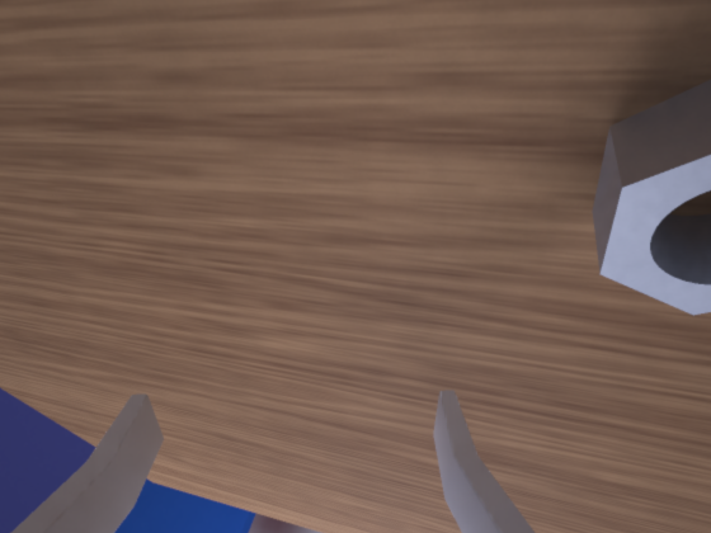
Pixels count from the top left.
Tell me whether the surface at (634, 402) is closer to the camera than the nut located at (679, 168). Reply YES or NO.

NO

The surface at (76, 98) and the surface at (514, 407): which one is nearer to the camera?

the surface at (76, 98)

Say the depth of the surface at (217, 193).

13.2 centimetres

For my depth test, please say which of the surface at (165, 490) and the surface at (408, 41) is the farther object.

the surface at (165, 490)

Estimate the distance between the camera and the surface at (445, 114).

9.1 centimetres

